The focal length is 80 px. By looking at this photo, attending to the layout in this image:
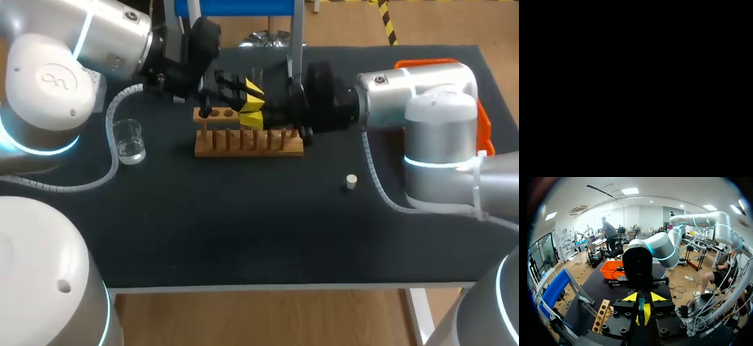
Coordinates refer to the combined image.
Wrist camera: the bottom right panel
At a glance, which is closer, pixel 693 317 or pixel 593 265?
pixel 693 317

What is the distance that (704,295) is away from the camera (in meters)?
0.71

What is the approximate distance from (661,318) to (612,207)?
5486 millimetres

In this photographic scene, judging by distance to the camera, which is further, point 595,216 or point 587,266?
point 595,216

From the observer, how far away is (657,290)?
47.5 cm

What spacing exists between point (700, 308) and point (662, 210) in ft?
17.88

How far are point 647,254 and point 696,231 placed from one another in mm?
4440

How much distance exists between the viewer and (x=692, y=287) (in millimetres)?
1382

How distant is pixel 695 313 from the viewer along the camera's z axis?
693mm

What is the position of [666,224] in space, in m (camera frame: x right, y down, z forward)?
(1.572, -2.793, 4.354)

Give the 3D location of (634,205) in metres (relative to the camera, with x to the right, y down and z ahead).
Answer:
(-0.591, -4.005, 3.799)

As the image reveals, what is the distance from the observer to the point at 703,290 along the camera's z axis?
109.2 centimetres

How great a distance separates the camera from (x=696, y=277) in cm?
165.9

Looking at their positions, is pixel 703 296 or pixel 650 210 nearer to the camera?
pixel 703 296

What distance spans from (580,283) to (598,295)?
5.671 ft

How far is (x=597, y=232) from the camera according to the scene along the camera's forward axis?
472.8 cm

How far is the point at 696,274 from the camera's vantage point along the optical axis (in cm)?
177.6
